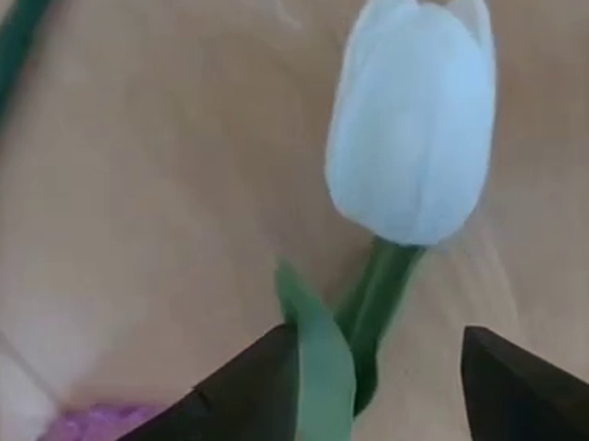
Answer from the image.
I need to point straight at the white tulip @ (414,112). How much left/right, how much up/down?
[A] 0.2 centimeters right and 4.8 centimeters down
[B] 0.2 centimeters right and 4.8 centimeters up
[B]
